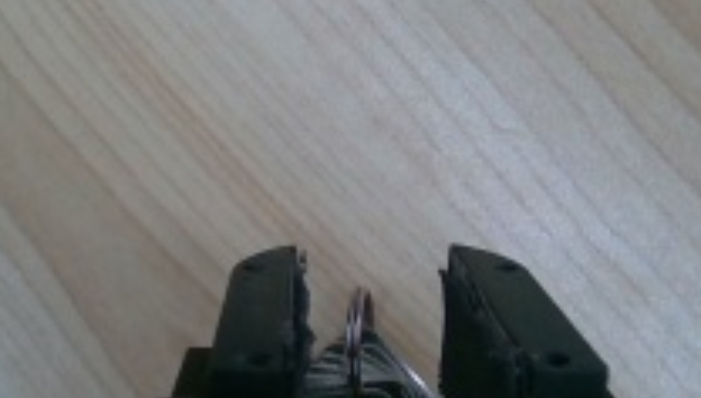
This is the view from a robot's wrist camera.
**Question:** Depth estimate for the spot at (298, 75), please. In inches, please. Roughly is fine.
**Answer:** Approximately 6 in

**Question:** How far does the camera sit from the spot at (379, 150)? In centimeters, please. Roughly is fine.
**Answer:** Approximately 14 cm

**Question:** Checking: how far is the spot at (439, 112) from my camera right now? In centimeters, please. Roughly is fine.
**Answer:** Approximately 14 cm

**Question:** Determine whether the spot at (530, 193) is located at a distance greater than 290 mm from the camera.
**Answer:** No

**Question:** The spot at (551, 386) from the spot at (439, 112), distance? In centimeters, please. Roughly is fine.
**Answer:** Approximately 8 cm

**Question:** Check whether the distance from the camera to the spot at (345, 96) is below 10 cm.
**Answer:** No

